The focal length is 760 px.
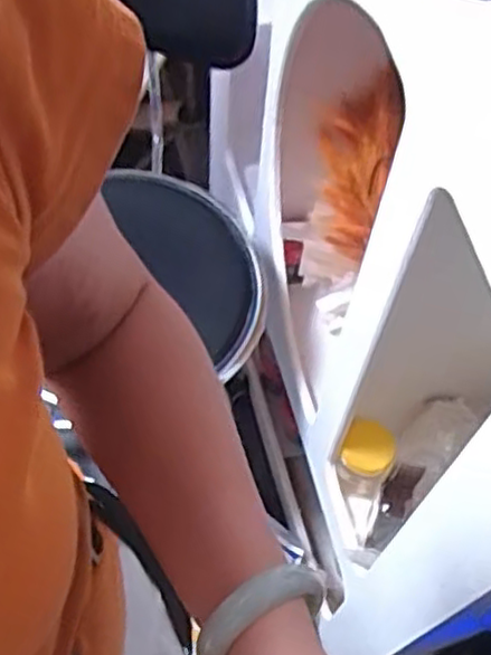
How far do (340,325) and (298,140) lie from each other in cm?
25.0

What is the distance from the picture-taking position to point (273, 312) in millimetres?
1197

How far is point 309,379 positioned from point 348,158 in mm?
303

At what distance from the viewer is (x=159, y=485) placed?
0.331 metres

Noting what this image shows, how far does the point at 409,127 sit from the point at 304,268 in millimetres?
239

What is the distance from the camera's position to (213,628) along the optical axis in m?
0.286

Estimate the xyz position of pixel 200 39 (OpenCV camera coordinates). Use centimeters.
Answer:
(-5.6, -33.6, 105.2)

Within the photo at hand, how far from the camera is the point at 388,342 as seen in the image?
108.1cm

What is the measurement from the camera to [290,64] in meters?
1.058

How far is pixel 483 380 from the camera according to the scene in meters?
1.033

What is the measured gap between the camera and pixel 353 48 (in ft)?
3.105

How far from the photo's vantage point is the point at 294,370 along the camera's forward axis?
119.0cm

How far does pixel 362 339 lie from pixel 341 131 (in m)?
0.264

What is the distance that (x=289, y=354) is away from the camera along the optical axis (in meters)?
1.192

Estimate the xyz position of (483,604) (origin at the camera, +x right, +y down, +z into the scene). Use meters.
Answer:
(0.211, 0.243, 0.636)

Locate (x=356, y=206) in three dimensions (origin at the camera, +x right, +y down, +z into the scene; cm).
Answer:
(14.7, -14.9, 109.2)
